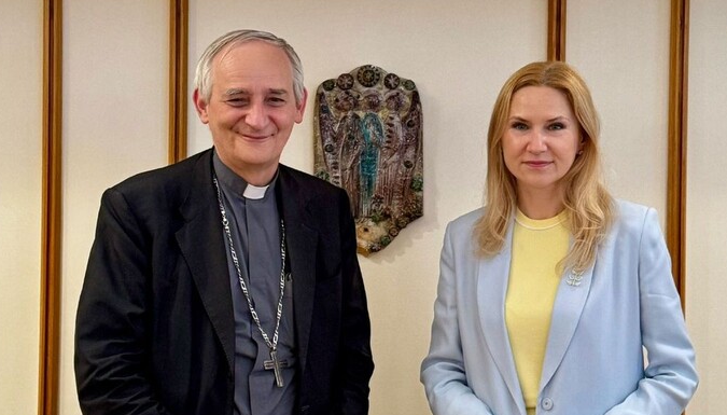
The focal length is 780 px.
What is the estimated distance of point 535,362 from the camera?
1.88m

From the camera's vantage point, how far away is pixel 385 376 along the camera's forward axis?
2.66m

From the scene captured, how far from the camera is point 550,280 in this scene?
1.91 meters

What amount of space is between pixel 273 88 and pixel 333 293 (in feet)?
1.74

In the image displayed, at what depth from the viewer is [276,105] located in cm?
183

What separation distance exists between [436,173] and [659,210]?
0.77 metres

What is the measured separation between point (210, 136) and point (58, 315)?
77 centimetres

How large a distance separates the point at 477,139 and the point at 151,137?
3.58 feet

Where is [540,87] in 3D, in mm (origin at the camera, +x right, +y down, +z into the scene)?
(438, -296, 1924)

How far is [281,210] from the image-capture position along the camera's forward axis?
1.95 metres

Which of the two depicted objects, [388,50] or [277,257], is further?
[388,50]

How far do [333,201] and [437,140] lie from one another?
0.69 m

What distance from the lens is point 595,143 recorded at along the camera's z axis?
1.94m

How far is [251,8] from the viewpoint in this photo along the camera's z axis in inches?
102

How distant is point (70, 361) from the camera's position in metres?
2.58

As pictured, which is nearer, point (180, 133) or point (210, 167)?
point (210, 167)

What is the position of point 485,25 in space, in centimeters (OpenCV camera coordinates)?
(41, -62, 263)

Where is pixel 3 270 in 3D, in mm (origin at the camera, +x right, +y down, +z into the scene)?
(-1177, 204, 2558)

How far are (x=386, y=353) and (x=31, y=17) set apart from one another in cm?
161

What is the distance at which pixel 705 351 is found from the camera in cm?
265
